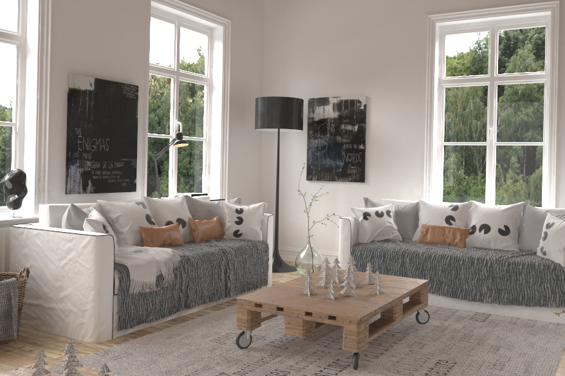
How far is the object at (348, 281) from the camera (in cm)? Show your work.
Opposite edges: (350, 265), (340, 294)
True span ≈ 18.9 cm
Span in pixels = √((350 − 340)² + (294 − 265)²) = 31 px
Focal length ≈ 570 px
Depth = focal length × true span / span in pixels = 570 × 18.9 / 31 = 347.5 cm
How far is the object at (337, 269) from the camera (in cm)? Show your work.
Opposite edges: (335, 258), (340, 284)
True span ≈ 17.8 cm
Span in pixels = √((340 − 335)² + (284 − 258)²) = 26 px
Depth = focal length × true span / span in pixels = 570 × 17.8 / 26 = 390.2 cm
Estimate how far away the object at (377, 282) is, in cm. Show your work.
Opposite edges: (378, 271), (373, 293)
True span ≈ 14.3 cm
Span in pixels = √((378 − 373)² + (293 − 271)²) = 23 px
Depth = focal length × true span / span in pixels = 570 × 14.3 / 23 = 354.4 cm
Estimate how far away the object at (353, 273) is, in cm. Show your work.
Opposite edges: (350, 256), (343, 287)
True span ≈ 20.5 cm
Span in pixels = √((350 − 343)² + (287 − 256)²) = 32 px
Depth = focal length × true span / span in pixels = 570 × 20.5 / 32 = 365.2 cm
